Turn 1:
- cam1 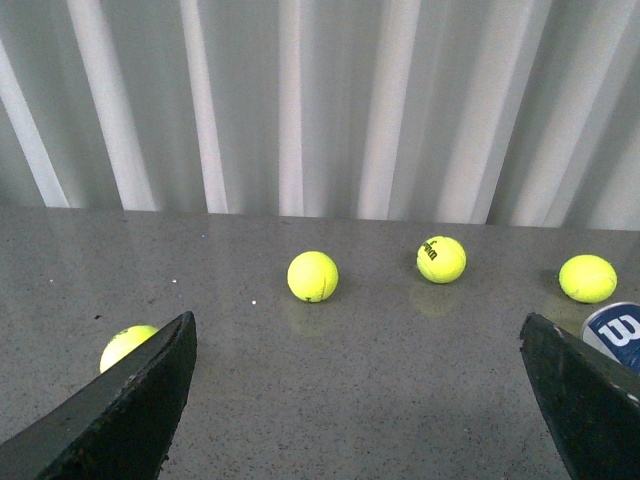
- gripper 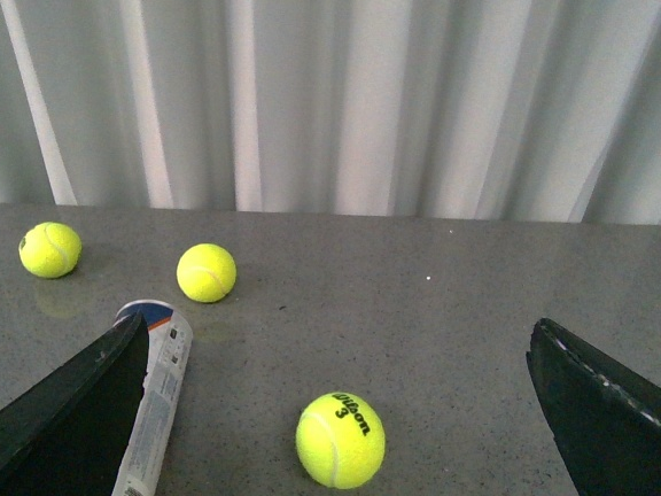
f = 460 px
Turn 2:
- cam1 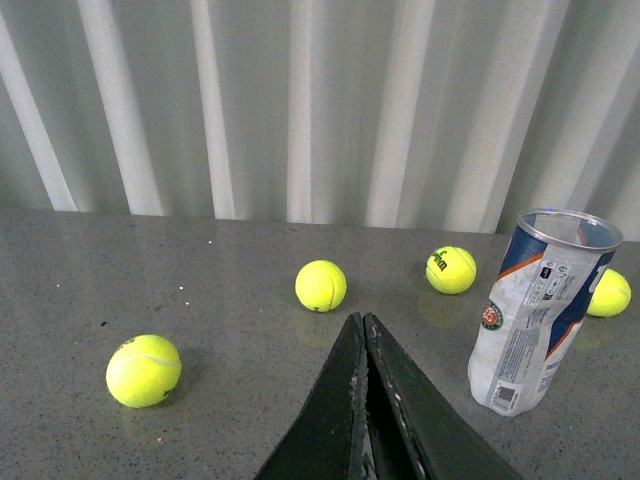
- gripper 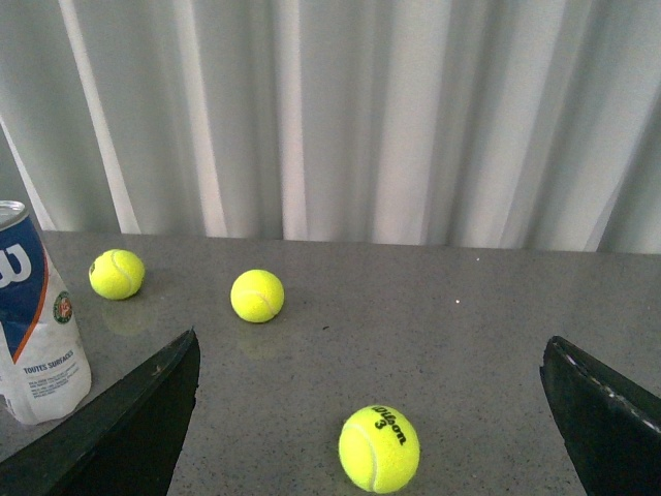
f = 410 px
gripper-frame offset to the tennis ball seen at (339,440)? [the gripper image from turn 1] 2.4 centimetres right, 22.1 centimetres down, 12.6 centimetres forward
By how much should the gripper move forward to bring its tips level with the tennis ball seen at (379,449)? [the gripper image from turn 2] About 12.1 centimetres
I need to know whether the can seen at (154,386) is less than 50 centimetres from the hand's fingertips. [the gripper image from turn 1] Yes
